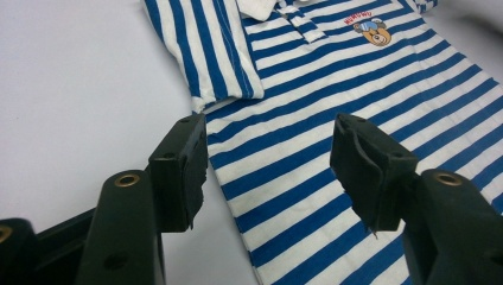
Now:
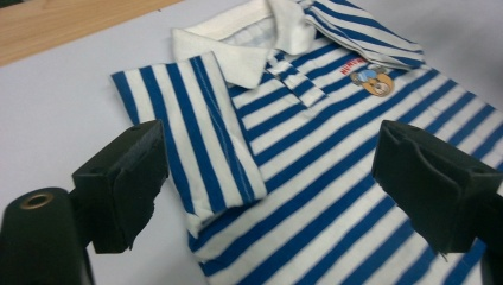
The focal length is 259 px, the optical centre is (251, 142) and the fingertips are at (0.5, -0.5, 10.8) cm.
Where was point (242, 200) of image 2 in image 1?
[242, 93]
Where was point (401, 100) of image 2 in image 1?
[395, 51]
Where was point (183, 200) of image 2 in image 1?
[190, 85]
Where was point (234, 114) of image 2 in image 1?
[243, 37]
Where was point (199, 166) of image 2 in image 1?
[208, 67]
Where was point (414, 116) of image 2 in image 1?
[405, 65]
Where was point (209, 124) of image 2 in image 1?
[220, 39]
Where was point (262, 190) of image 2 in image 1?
[261, 93]
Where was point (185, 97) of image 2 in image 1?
[202, 17]
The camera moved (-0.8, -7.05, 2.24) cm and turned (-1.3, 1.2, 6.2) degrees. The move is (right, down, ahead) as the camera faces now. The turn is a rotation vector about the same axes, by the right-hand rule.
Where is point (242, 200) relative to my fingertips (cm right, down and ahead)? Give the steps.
Same point in image 1: (242, 93)
Lens distortion: small
Corrected for the turn = (242, 93) rotated by (1.3, -1.2, -6.2) degrees = (231, 88)
Shift in y = 88 − 200 = -112 px
Pixels from centre = 88 − 142 = -54 px
Depth = (focal length × move down − pixels from centre × move ahead) / shift = (259 × (-7.05) − (-54) × 2.24) / (-112) = (-1825.95 − (-120.96)) / (-112) = -1704.99 / (-112) = 15.2 cm
Right of the camera = (x − centre x) × depth / focal length = (242 − 251) × 15.2 / 259 = -0.5 cm
Down from the camera = (y − centre y) × depth / focal length = (200 − 142) × 15.2 / 259 = 3.4 cm
Offset = (right, down, depth) − fingertips = (-0.5, 3.4, 15.2) − (0.5, -0.5, 10.8) = (-1.0, 3.9, 4.4) cm
Would the fingertips close on that exact spot? no
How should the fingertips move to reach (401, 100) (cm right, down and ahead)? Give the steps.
Same point in image 1: (395, 51)
Lens distortion: small
Corrected for the turn = (395, 51) rotated by (1.3, -1.2, -6.2) degrees = (378, 31)
Shift in y = 31 − 100 = -69 px
Pixels from centre = 31 − 142 = -111 px
Depth = (focal length × move down − pixels from centre × move ahead) / shift = (259 × (-7.05) − (-111) × 2.24) / (-69) = (-1825.95 − (-248.64)) / (-69) = -1577.31 / (-69) = 22.9 cm
Right of the camera ≈ 13.4 cm
Down from the camera ≈ -3.8 cm
Offset = (right, down, depth) − fingertips = (13.4, -3.8, 22.9) − (0.5, -0.5, 10.8) = (12.9, -3.3, 12.1) cm
Would the fingertips close on that exact spot? no
